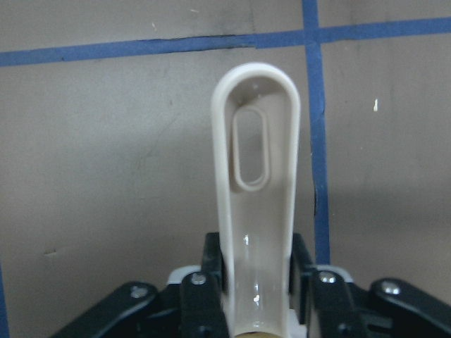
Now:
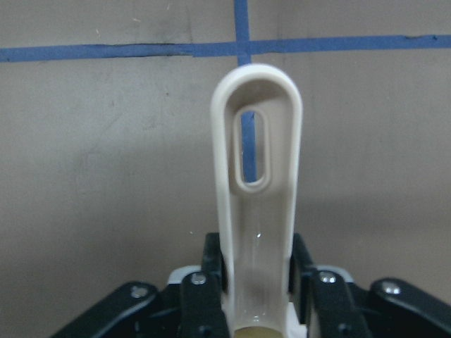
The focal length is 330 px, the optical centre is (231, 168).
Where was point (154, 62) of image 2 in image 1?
[214, 56]
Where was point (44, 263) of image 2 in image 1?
[103, 271]
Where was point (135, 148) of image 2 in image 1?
[195, 150]
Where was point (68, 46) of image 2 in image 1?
[123, 42]
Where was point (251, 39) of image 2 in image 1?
[320, 25]
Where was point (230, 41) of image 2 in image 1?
[297, 29]
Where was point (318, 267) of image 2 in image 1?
on the gripper
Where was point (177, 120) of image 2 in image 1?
[240, 118]
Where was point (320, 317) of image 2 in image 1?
on the gripper
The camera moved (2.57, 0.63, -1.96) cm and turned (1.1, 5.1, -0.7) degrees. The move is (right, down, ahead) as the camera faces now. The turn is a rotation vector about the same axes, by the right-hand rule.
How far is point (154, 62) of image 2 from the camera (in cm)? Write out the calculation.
In image 1: (214, 56)
Lens distortion: small
Corrected for the turn = (214, 56) rotated by (-1.1, -5.1, 0.7) degrees = (186, 62)
Parallax in x = 186 - 154 = 32 px
Pixels from centre = 186 - 231 = -45 px
Depth = (focal length * move right - pixels from centre * move ahead) / parallax = (330 * 2.57 - (-45) * (-1.96)) / 32 = (848.1 - 88.2) / 32 = 759.9 / 32 = 23.7 cm
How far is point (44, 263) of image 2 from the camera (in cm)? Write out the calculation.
In image 1: (103, 271)
Lens distortion: small
Corrected for the turn = (103, 271) rotated by (-1.1, -5.1, 0.7) degrees = (66, 280)
Parallax in x = 66 - 44 = 22 px
Pixels from centre = 66 - 231 = -165 px
Depth = (focal length * move right - pixels from centre * move ahead) / parallax = (330 * 2.57 - (-165) * (-1.96)) / 22 = (848.1 - 323.4) / 22 = 524.7 / 22 = 23.9 cm
